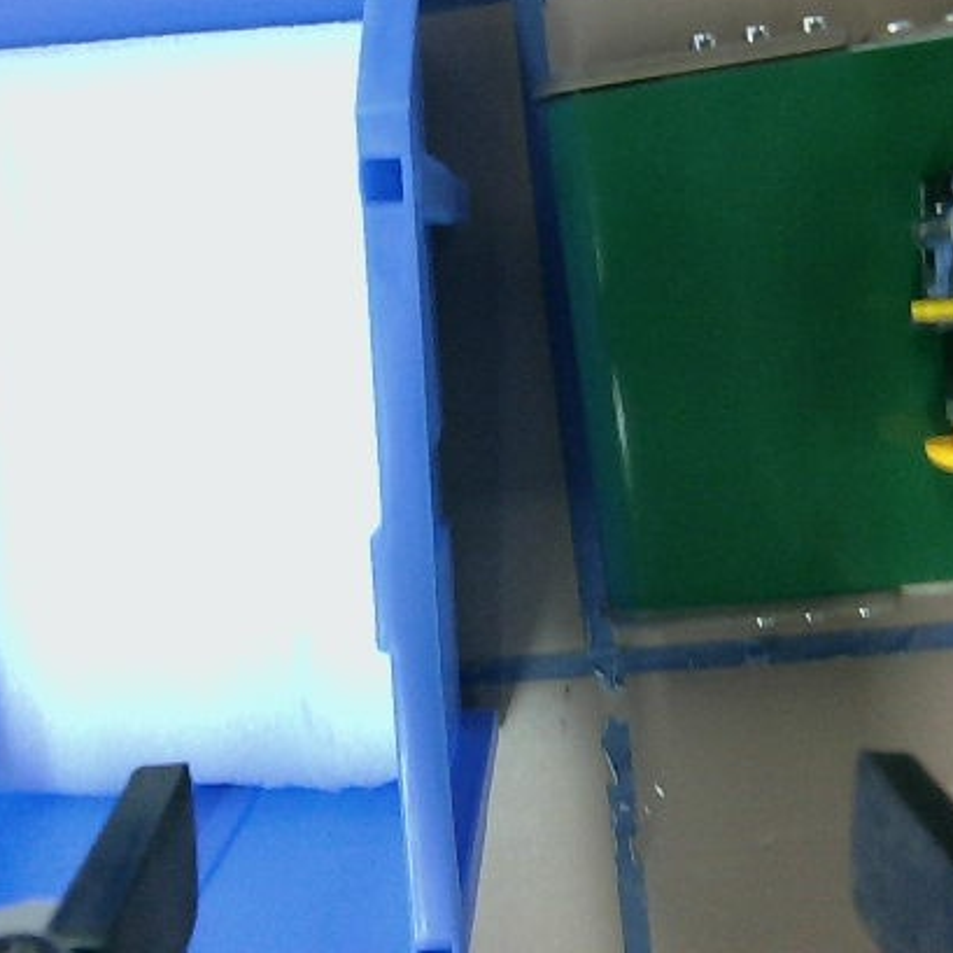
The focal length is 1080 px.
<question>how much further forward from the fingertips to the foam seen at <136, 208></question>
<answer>0.219 metres</answer>
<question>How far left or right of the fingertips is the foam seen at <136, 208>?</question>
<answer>left: 0.114 metres</answer>
